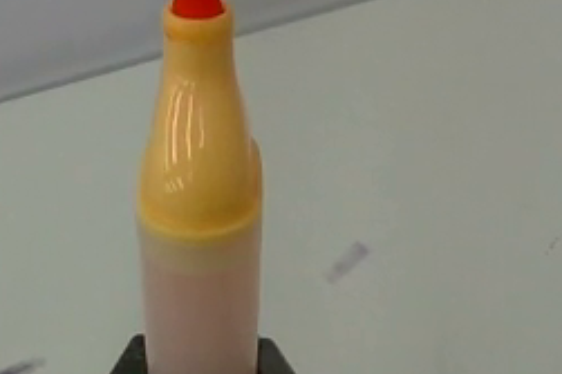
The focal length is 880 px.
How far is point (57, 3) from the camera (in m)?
0.812
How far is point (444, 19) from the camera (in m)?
0.679
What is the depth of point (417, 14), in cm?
69.7
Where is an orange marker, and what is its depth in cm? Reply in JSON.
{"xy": [200, 187], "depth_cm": 8.6}
